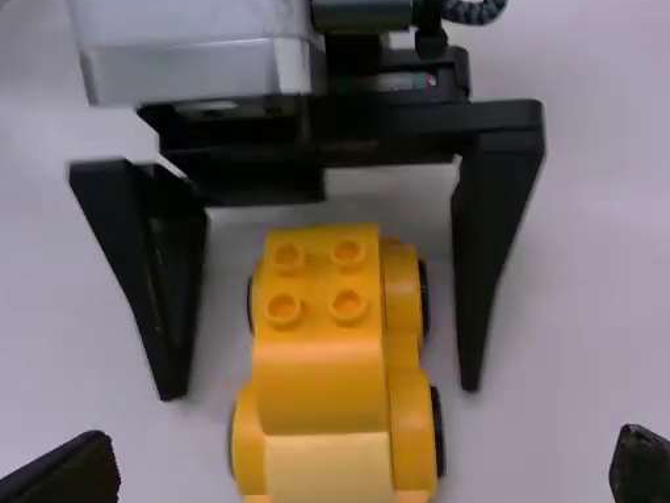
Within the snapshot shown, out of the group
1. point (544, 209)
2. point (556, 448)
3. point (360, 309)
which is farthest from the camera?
point (544, 209)

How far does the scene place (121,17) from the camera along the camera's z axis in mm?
98

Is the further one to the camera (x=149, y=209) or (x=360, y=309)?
(x=149, y=209)

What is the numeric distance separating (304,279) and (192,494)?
0.079 meters

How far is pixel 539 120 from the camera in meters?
0.145

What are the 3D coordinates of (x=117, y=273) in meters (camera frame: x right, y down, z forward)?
(-0.067, 0.007, 0.161)

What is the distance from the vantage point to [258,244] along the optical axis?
0.733 ft

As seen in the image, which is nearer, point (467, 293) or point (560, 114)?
point (467, 293)

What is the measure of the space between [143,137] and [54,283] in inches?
3.81

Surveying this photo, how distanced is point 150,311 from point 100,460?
0.076 meters

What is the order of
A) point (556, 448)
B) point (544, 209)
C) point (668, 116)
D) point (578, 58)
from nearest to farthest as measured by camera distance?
point (556, 448) < point (544, 209) < point (668, 116) < point (578, 58)

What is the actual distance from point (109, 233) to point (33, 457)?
8.4cm

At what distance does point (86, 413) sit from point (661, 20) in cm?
36.1

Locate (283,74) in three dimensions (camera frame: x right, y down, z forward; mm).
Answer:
(-10, -33, 98)

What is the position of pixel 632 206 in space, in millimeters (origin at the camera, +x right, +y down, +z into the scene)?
(125, -19, 211)

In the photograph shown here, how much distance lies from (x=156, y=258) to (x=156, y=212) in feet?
0.054

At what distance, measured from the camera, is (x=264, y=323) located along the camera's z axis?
134mm

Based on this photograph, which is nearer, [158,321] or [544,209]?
[158,321]

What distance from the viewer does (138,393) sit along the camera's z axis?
185 millimetres

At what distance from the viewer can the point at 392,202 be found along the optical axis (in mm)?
230

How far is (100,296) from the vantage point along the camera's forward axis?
8.49 inches

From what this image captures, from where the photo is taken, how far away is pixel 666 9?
305 millimetres

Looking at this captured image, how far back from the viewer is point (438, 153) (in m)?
0.168
